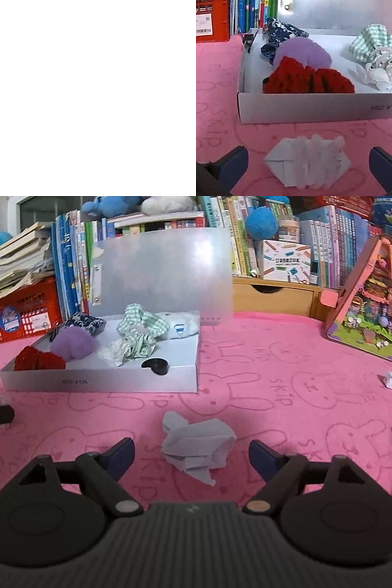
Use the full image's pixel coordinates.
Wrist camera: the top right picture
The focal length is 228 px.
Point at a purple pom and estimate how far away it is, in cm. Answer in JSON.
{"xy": [307, 54], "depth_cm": 29.2}
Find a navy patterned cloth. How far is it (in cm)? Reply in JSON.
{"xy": [279, 32], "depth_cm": 33.9}
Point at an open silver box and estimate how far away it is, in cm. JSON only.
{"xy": [352, 107], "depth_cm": 22.5}
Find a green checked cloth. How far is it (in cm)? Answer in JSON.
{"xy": [374, 43], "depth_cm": 32.8}
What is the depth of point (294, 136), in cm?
20.8
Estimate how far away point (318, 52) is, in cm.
30.4
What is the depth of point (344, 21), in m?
0.444
